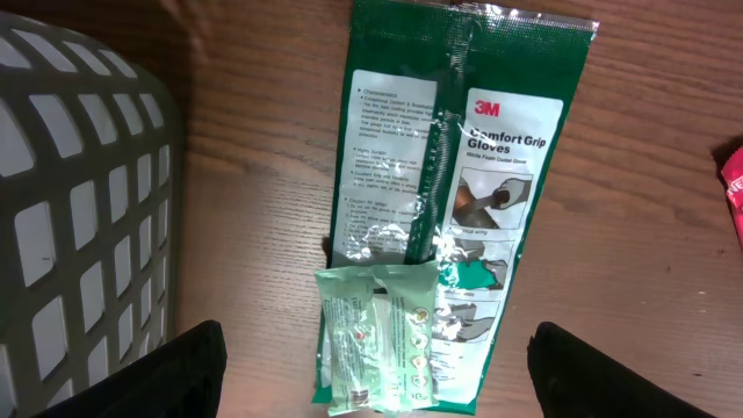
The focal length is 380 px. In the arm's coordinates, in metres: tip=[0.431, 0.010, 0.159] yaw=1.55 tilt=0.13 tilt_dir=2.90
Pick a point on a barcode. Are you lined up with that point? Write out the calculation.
Barcode: at (360, 395)
Spot straight below the gripper: (365, 182)
Offset right in the image ≈ -0.004 m
Offset up in the image ≈ -0.157 m
Image right, in the arm's axes = (cos(yaw), sin(yaw)) = (cos(1.55), sin(1.55)) = (0.021, 1.000)
Image up, in the arm's axes = (-sin(yaw), cos(yaw)) = (-1.000, 0.021)
Move = offset right × image right + offset up × image up = -0.004 × (0.021, 1.000) + (-0.157) × (-1.000, 0.021) = (0.157, -0.007) m
New position = tip + move = (0.431, 0.010) + (0.157, -0.007) = (0.588, 0.003) m
Distance to move = √(0.157² + (-0.007)²) = 0.157 m
Lined up (within 0.02 m)? 0.157 ≥ 0.02, so no
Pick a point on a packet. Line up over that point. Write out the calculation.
Packet: at (377, 296)
Spot straight below the gripper: (365, 182)
Offset right in the image ≈ 0.008 m
Offset up in the image ≈ -0.073 m
Image right, in the arm's axes = (cos(yaw), sin(yaw)) = (cos(1.55), sin(1.55)) = (0.021, 1.000)
Image up, in the arm's axes = (-sin(yaw), cos(yaw)) = (-1.000, 0.021)
Move = offset right × image right + offset up × image up = 0.008 × (0.021, 1.000) + (-0.073) × (-1.000, 0.021) = (0.073, 0.006) m
New position = tip + move = (0.431, 0.010) + (0.073, 0.006) = (0.504, 0.016) m
Distance to move = √(0.073² + 0.006²) = 0.073 m
Lined up already (within 0.02 m)? 0.073 ≥ 0.02, so no
